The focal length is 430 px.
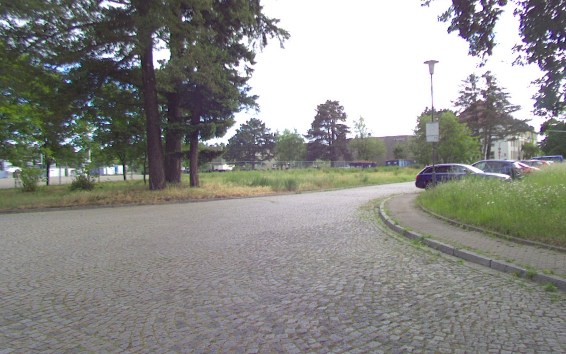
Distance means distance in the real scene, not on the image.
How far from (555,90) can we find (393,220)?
20.2ft

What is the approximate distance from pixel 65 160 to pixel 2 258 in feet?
119

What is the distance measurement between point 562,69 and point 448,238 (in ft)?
12.4

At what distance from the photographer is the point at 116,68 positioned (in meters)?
20.6

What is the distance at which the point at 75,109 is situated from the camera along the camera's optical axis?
22.4 metres

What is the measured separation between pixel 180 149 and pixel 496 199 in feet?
59.8

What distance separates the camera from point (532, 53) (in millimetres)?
7172

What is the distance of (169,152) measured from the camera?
24769 mm

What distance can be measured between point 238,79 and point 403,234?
44.3 feet

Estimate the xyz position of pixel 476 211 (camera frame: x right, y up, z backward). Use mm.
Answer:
(4760, -833, -10437)

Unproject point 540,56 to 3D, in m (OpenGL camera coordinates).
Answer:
(4.10, 1.87, -6.61)

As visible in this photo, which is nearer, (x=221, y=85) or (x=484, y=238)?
(x=484, y=238)

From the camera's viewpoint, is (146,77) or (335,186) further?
(335,186)

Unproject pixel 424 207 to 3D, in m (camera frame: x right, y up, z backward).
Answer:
(4.63, -0.98, -13.90)

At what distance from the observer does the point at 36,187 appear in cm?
2727

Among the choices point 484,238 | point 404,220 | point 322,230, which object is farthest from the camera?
point 404,220

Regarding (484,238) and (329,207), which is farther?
(329,207)

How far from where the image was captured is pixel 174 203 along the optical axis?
67.0ft

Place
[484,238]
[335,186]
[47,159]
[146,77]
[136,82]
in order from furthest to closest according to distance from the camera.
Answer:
[47,159] → [335,186] → [136,82] → [146,77] → [484,238]

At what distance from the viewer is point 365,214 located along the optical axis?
14.5 meters

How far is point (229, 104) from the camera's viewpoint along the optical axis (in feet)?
72.7

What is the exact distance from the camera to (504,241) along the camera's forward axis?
806 centimetres

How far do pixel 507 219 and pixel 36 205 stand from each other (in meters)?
18.6
